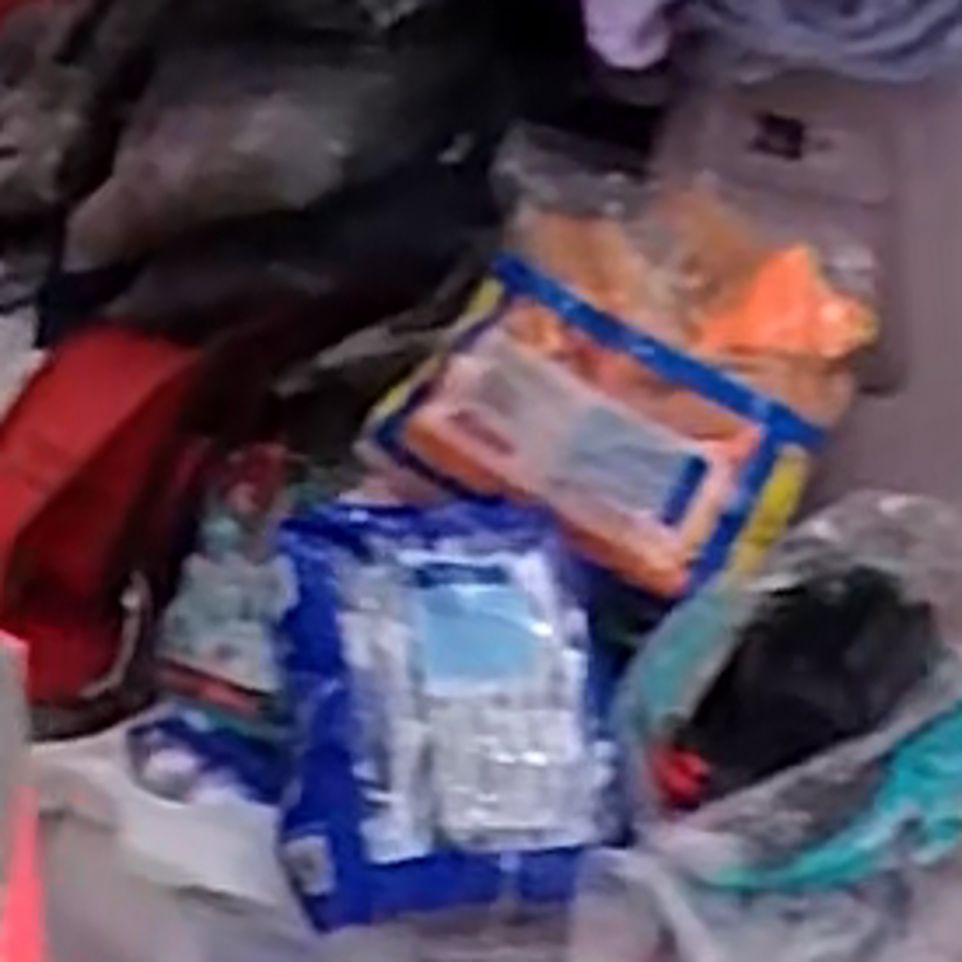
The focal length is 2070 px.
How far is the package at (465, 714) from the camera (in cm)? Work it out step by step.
Endpoints: (443, 500), (443, 914)
Physical span ≈ 22.2 cm
Apparent span = 914 - 500 = 414 px
Depth = focal length · physical span / apparent span = 2070 · 22.2 / 414 = 111.0 cm
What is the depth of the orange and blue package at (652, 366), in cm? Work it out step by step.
Endpoints: (497, 158), (873, 341)
Physical span ≈ 24.7 cm
Apparent span = √((873 - 497)² + (341 - 158)²) = 418 px
Depth = focal length · physical span / apparent span = 2070 · 24.7 / 418 = 122.3 cm
